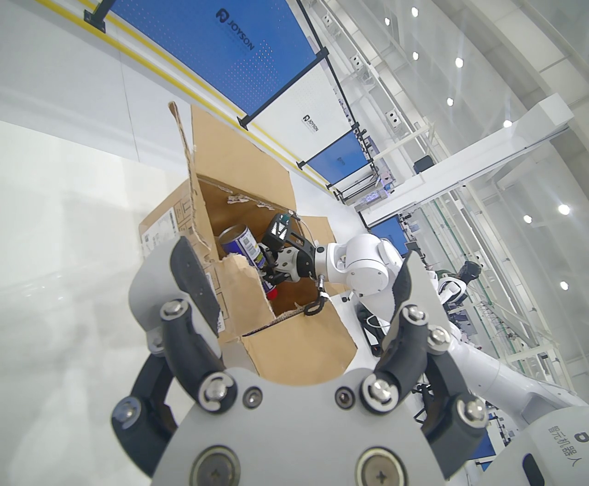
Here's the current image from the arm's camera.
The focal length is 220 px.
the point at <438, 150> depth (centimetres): 639.1
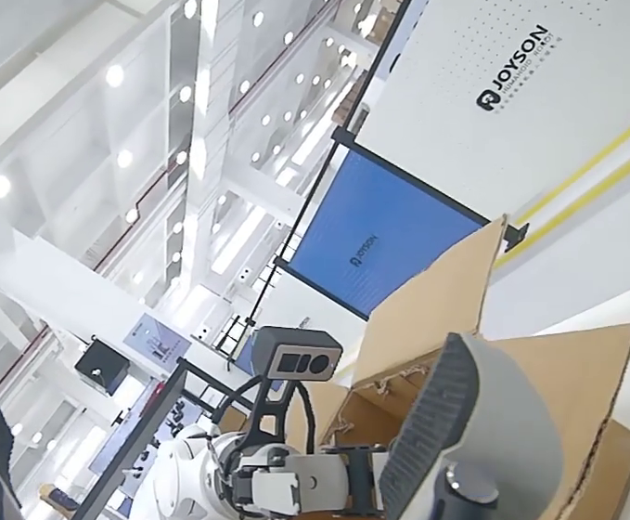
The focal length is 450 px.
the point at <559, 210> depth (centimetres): 244.3
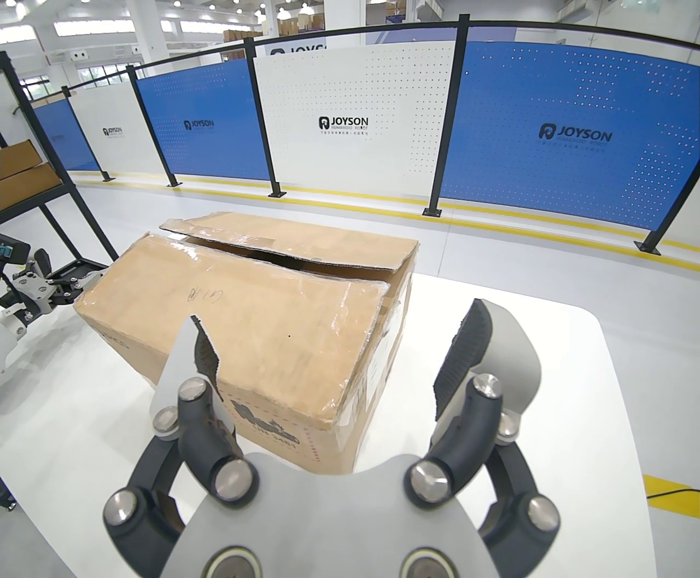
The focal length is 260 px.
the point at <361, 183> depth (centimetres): 226.9
